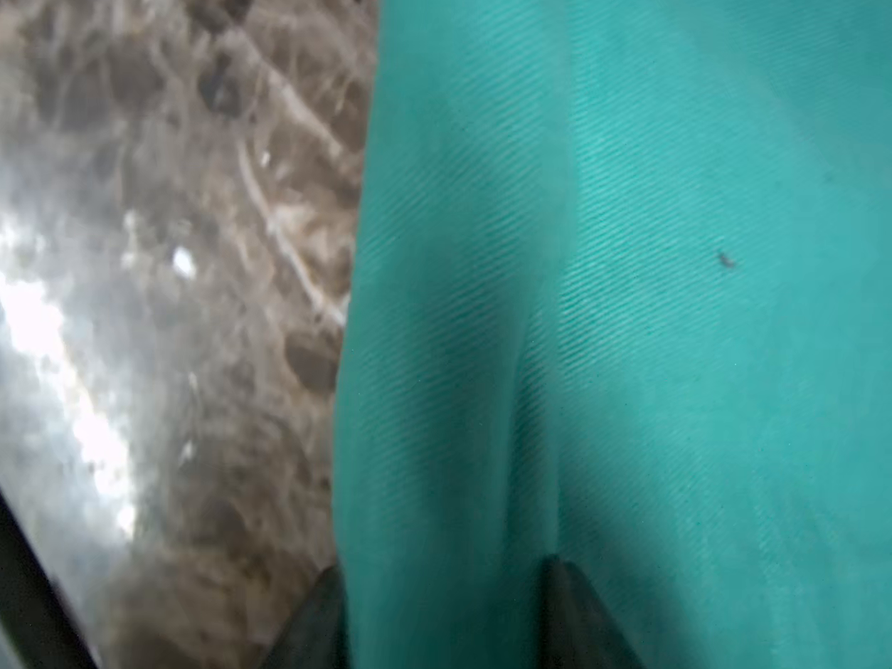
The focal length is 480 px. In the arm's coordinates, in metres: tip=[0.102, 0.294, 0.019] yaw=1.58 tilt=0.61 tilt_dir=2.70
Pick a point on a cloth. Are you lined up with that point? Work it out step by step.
Cloth: at (729, 240)
Spot straight below the gripper: (446, 577)
Offset right in the picture ≈ 0.066 m
Offset up in the picture ≈ 0.066 m
Picture right, in the arm's axes = (cos(yaw), sin(yaw)) = (cos(1.58), sin(1.58)) = (-0.009, 1.000)
Picture up, in the arm's axes = (-sin(yaw), cos(yaw)) = (-1.000, -0.009)
Move = offset right × picture right + offset up × picture up = 0.066 × (-0.009, 1.000) + 0.066 × (-1.000, -0.009) = (-0.067, 0.065) m
Target = tip + move = (0.102, 0.294) + (-0.067, 0.065) = (0.035, 0.359) m
Length of the move = √((-0.067)² + 0.065²) = 0.093 m
Lined up (within 0.02 m)? 0.093 ≥ 0.02, so no
